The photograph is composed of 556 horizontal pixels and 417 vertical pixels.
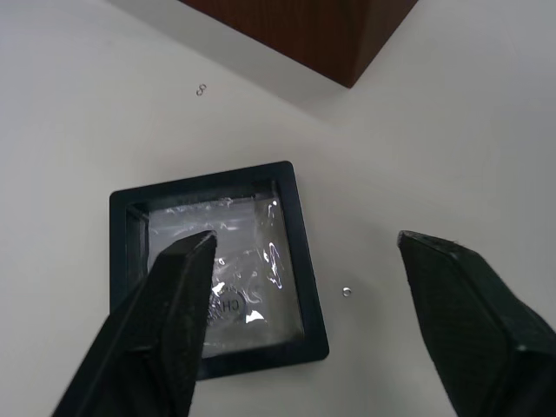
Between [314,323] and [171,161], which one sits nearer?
[314,323]

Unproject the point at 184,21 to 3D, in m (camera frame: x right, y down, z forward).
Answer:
(-0.049, -0.096, 0.176)

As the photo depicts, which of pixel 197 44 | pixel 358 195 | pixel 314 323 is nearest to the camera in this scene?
pixel 314 323

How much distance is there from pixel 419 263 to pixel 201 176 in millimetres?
77

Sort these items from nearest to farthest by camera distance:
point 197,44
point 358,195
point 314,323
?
point 314,323 < point 358,195 < point 197,44

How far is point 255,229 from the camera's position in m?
0.127

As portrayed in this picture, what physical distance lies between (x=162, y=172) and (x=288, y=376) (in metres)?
0.096

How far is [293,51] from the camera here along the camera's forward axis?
15.4cm

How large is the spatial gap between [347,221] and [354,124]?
0.146 ft

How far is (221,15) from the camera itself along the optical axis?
0.535 ft

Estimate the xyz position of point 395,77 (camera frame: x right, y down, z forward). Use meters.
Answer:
(0.053, -0.058, 0.155)

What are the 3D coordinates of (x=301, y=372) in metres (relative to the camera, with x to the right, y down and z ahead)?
(0.007, 0.055, 0.113)

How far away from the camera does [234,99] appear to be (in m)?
0.159

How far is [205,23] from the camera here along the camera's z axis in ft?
0.573

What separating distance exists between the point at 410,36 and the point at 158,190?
13.5 centimetres

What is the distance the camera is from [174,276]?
6.8 centimetres

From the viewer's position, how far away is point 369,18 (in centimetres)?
11.7

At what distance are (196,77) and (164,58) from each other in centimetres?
2.2

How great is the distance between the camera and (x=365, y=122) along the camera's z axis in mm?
149

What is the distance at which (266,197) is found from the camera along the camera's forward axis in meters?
0.128

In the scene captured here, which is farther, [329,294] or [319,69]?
[319,69]

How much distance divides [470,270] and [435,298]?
0.012 meters

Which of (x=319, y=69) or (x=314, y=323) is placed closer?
(x=314, y=323)
